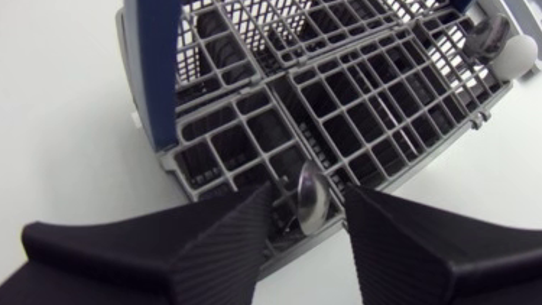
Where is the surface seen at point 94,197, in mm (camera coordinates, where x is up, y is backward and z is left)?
(-46, -275, 165)

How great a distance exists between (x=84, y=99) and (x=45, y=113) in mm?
50

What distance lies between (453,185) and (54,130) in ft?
1.400

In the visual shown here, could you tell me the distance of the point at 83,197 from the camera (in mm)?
272

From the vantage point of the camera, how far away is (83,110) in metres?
0.296

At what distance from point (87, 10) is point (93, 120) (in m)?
0.146

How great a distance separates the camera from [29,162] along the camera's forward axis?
0.270 meters

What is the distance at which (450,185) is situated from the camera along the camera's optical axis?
1.046 ft

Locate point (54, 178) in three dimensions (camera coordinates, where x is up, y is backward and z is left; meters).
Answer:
(-0.033, -0.271, 0.213)

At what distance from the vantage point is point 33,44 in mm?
302

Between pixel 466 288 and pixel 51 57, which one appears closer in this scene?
pixel 466 288

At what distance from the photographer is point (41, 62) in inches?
11.76

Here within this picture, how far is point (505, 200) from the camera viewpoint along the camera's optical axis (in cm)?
32.6

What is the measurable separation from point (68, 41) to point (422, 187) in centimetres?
42.4

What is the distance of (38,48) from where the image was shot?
30.2cm

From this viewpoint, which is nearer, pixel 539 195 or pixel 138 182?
pixel 138 182
